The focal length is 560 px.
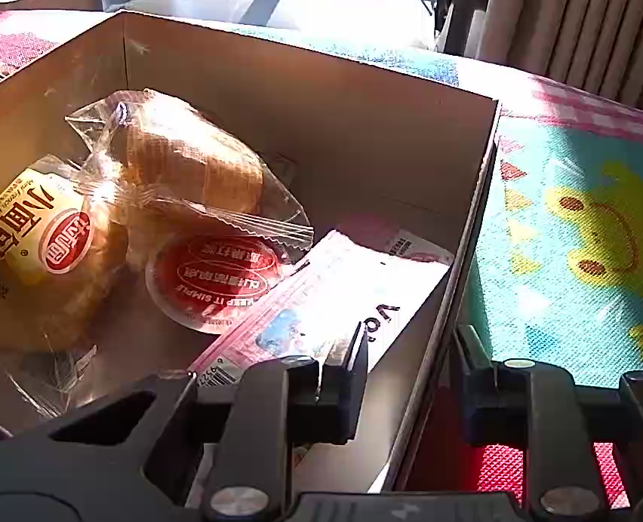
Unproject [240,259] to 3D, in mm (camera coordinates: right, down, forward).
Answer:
(-31, 0, 215)

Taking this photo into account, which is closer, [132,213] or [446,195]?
[132,213]

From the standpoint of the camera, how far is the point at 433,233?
254mm

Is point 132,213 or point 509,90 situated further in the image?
point 509,90

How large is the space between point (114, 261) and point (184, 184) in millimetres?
42

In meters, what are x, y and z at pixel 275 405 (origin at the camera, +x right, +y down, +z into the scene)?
(-0.008, 0.022, 0.085)

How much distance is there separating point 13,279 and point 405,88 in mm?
178

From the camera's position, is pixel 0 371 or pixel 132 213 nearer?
pixel 0 371

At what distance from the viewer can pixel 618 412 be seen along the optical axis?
83mm

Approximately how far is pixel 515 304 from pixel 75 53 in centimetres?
24.1

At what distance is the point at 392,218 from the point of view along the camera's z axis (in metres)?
0.258

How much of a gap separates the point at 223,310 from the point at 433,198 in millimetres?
116

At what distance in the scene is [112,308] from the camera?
0.678 feet

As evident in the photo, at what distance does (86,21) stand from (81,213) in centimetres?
27.6

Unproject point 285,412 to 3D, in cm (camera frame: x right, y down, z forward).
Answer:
(-0.6, 2.3, 8.5)

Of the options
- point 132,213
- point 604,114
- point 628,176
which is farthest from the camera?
point 604,114

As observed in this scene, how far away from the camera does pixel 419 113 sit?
0.241 metres

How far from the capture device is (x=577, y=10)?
0.675m

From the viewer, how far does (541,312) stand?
237 millimetres

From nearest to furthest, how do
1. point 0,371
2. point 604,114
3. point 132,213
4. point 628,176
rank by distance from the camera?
point 0,371 → point 132,213 → point 628,176 → point 604,114

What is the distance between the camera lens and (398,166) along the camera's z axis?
26.0cm

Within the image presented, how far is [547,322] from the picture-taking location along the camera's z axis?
0.233 metres

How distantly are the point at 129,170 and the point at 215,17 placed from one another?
1.824m
